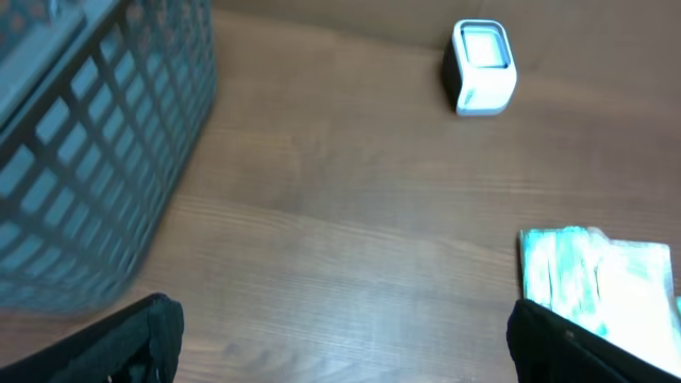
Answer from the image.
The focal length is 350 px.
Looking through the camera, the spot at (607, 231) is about 48.6 cm away.
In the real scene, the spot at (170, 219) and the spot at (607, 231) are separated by 59.1 cm, point to point.
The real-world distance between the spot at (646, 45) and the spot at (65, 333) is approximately 92.0 cm.
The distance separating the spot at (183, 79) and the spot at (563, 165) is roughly 54.7 cm.
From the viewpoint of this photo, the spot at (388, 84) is 57.8 cm away.
